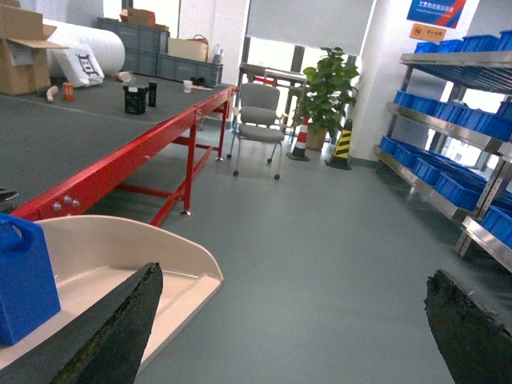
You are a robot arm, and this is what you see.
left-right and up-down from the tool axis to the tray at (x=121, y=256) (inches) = 6 left and 6 down
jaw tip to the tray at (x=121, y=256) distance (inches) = 11
